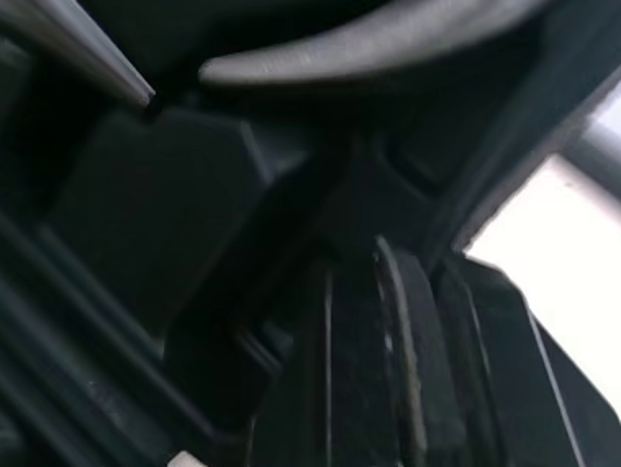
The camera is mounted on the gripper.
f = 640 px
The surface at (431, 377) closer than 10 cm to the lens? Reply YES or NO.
YES
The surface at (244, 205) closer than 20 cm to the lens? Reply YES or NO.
YES
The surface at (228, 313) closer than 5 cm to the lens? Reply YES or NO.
NO
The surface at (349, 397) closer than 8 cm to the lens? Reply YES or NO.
YES
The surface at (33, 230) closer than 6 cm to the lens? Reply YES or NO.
NO
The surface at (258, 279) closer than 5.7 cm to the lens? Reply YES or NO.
NO
